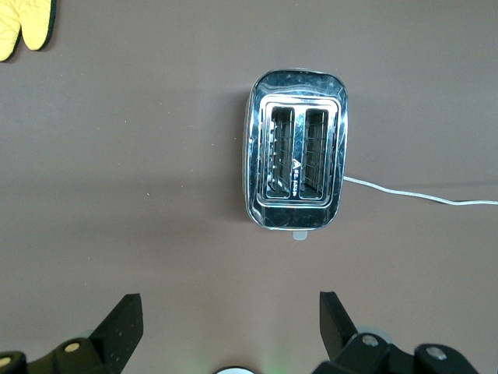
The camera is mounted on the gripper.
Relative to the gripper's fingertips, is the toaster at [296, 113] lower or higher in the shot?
In the shot, the toaster at [296, 113] appears higher than the gripper's fingertips.
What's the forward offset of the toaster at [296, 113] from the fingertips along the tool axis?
That'd be 30.4 cm.
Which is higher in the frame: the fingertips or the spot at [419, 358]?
The fingertips are higher in the frame.
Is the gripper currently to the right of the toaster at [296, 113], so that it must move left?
No
